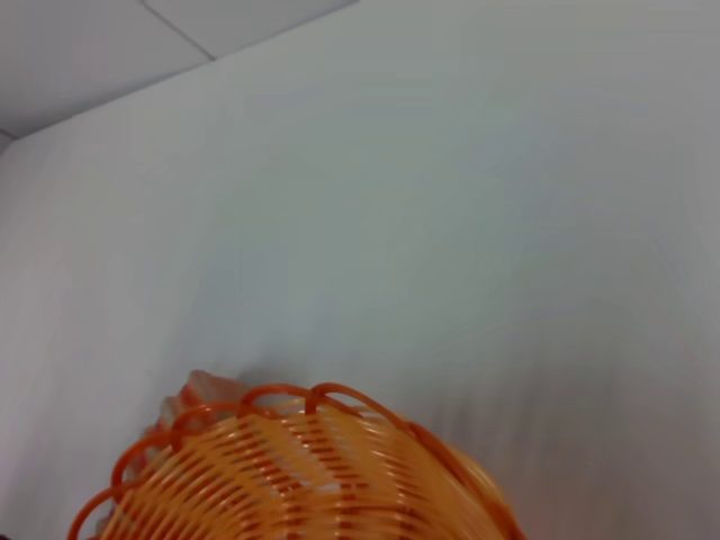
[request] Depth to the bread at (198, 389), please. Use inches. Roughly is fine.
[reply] Estimated at 13 in.
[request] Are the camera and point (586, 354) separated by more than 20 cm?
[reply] yes
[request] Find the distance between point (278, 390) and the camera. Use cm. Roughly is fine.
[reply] Estimated at 33 cm.
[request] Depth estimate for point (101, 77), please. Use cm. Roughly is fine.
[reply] 61 cm from the camera.
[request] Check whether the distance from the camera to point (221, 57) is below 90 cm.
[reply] yes
